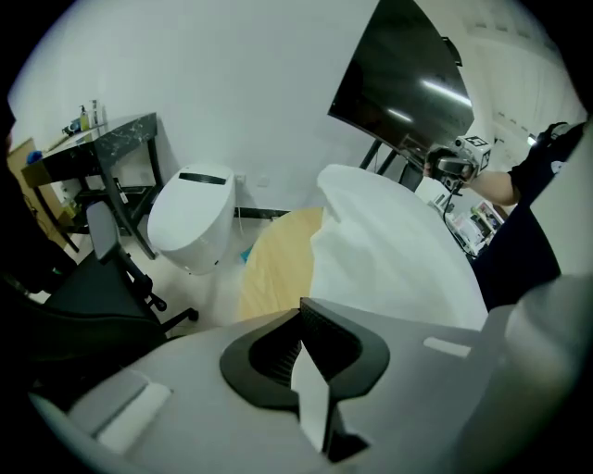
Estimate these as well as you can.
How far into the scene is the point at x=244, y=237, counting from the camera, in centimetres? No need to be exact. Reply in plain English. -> The distance from the camera to the point at x=244, y=237 is 112 centimetres.
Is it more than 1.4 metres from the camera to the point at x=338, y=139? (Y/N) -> N.
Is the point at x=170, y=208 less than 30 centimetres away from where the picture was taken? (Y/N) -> N.
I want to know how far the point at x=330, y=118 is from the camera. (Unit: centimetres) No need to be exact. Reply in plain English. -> The estimated depth of the point at x=330, y=118 from the camera is 79 centimetres.
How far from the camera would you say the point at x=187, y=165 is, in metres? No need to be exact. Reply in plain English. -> From where the picture was taken, the point at x=187, y=165 is about 0.77 metres away.
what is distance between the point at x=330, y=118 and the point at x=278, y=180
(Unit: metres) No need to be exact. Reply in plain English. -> The segment joining the point at x=330, y=118 and the point at x=278, y=180 has a length of 0.60 metres.
